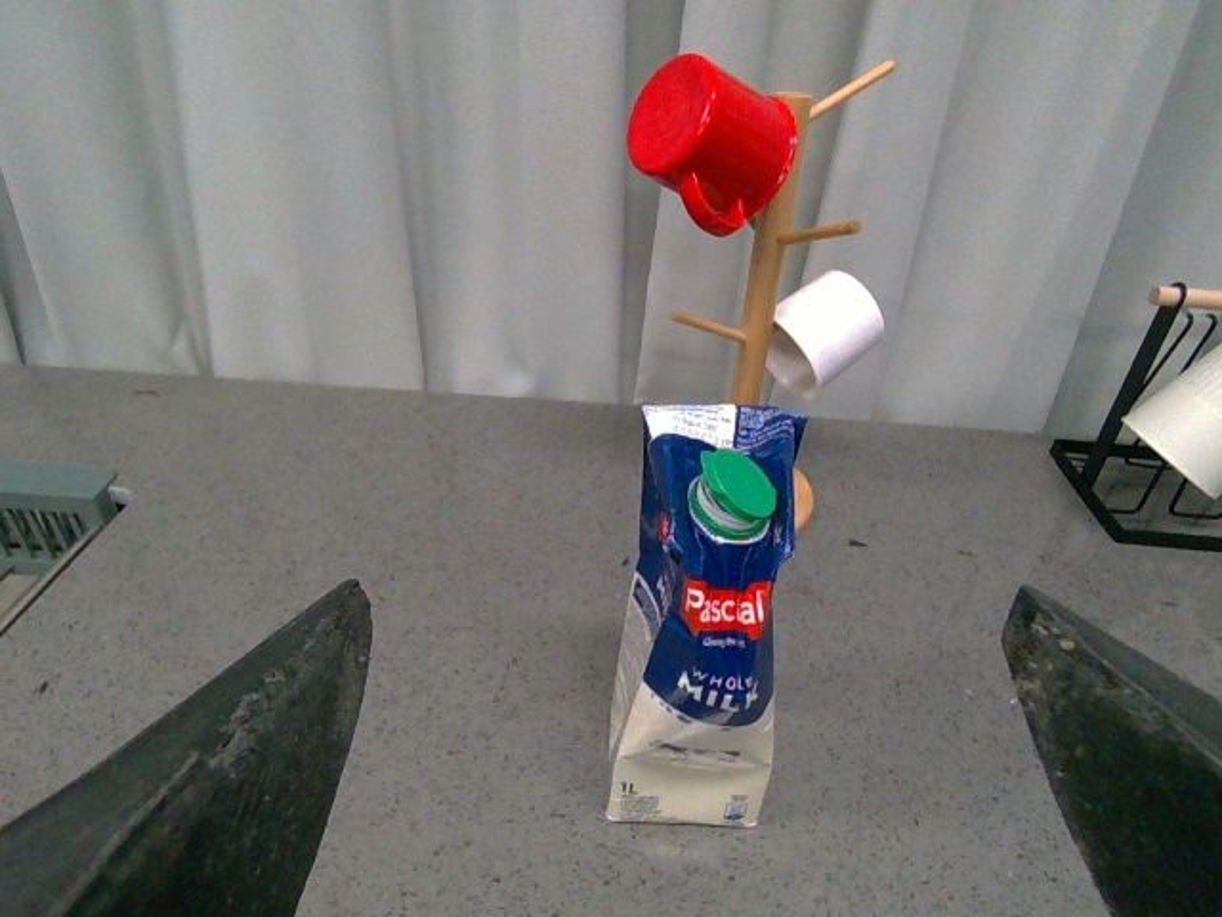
Prompt: Check whether the width of the small white cup at (829, 323) is under 100 millimeters. Return a boolean.
Response: True

Prompt: What gripper opening do I need for the red cup at (711, 138), in millimeters?
Response: 93

Prompt: Sanity check: how long is the small white cup at (829, 323) really, in millimeters?
Response: 89

Prompt: If I'm looking through this camera, how far away is the wooden mug tree at (774, 220), in millimeters?
Response: 468

Prompt: What's the length of the vector from the small white cup at (829, 323) to the wooden mug tree at (774, 220), in millimeters?
Response: 84

